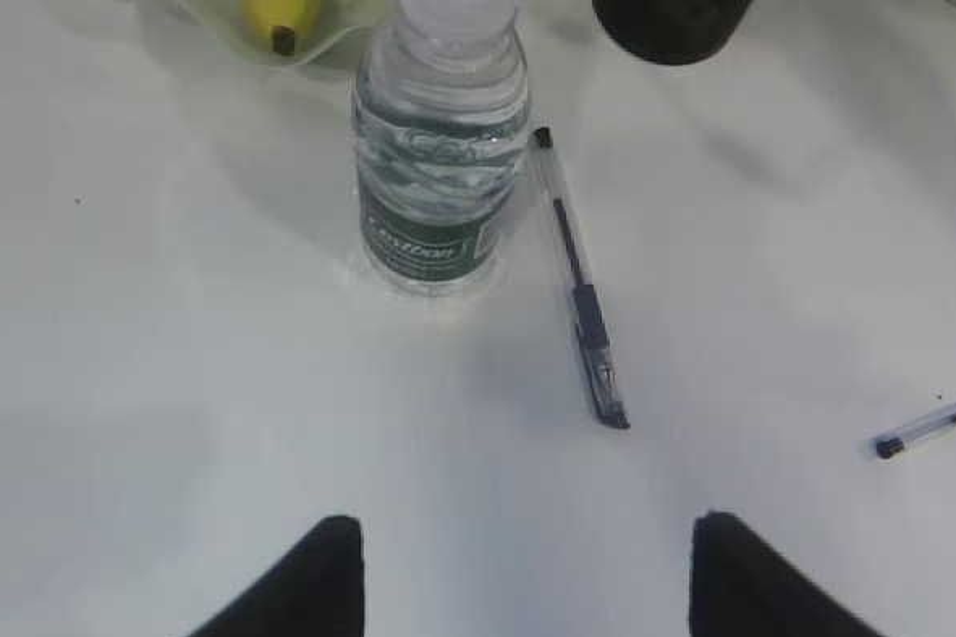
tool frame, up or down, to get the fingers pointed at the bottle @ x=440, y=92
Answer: up
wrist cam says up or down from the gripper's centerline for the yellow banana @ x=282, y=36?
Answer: up
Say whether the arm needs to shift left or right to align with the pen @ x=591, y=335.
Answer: right
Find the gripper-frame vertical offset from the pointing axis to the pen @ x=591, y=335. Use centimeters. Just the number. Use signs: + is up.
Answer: -4.4
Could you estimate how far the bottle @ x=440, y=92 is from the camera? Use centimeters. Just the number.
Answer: 23.4
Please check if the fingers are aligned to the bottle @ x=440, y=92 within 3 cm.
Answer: No
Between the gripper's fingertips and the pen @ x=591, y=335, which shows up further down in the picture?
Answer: The gripper's fingertips
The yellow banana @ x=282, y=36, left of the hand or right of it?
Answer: left
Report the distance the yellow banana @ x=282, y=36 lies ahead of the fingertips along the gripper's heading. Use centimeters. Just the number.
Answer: 25.4
